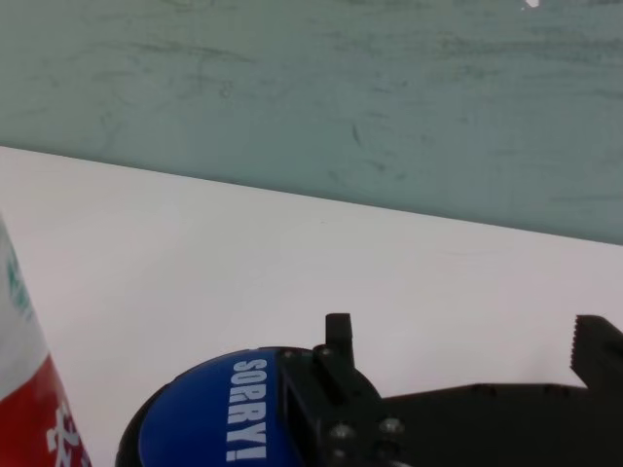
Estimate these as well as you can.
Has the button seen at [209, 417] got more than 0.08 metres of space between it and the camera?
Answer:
Yep.
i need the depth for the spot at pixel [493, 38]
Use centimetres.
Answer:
Roughly 31 centimetres from the viewpoint.
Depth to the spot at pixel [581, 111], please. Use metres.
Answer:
The camera is 0.30 metres from the spot at pixel [581, 111].
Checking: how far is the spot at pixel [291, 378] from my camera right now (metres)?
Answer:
I'd say 0.14 metres.
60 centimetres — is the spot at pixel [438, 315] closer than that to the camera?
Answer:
Yep.
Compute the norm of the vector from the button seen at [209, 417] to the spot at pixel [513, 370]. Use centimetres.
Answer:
I get 13 centimetres.
